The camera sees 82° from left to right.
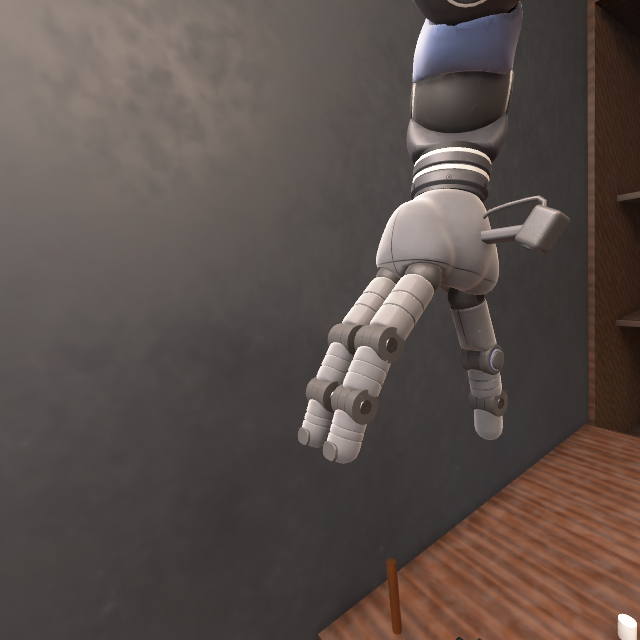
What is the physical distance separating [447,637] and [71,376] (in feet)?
2.620

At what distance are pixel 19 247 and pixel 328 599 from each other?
0.803m

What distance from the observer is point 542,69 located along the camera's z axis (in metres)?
1.095

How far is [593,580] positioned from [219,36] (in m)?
1.241

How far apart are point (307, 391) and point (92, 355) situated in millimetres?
366

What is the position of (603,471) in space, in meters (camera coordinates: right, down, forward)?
(0.879, 0.470, 1.128)

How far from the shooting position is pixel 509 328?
42.02 inches

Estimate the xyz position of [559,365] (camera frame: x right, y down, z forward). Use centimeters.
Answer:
(83.7, 15.9, 127.1)

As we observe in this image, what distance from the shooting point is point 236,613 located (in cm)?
61.5

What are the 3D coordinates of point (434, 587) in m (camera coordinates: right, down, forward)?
(0.250, 0.583, 0.793)

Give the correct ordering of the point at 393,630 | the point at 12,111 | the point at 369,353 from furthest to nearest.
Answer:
the point at 393,630 > the point at 12,111 > the point at 369,353

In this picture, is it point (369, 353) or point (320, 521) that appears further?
point (320, 521)

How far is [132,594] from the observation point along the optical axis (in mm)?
520

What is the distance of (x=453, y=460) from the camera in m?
0.944

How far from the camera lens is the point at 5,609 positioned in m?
0.439

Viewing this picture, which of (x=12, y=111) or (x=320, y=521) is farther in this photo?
(x=320, y=521)

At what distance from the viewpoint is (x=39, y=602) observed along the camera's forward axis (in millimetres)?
458

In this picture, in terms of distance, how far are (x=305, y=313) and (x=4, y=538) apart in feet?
1.637

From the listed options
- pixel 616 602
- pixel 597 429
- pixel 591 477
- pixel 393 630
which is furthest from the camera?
pixel 597 429

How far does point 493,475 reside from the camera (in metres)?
1.061

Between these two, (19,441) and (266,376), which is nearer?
(19,441)

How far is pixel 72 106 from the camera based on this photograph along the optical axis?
0.450 m

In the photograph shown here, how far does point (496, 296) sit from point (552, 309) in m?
0.348
